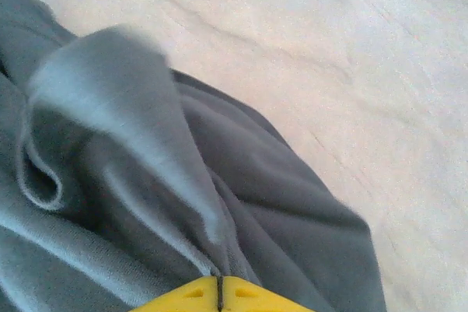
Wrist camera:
[INFO] fingertips to the grey cloth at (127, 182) (inches): 2
